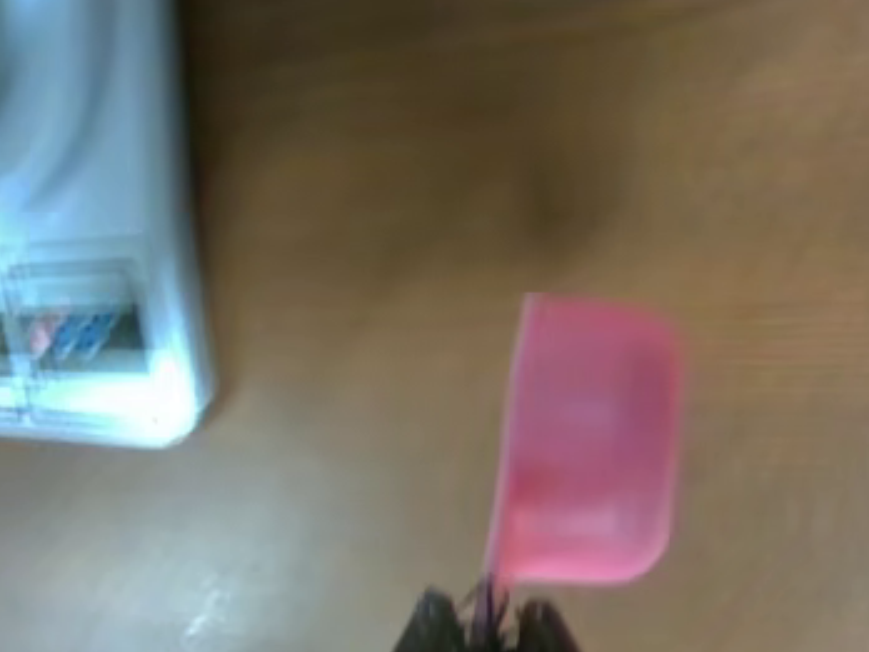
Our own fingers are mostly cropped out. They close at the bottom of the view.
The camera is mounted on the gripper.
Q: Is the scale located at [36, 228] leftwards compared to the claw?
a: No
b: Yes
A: b: Yes
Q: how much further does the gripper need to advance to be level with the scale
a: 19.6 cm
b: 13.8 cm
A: a: 19.6 cm
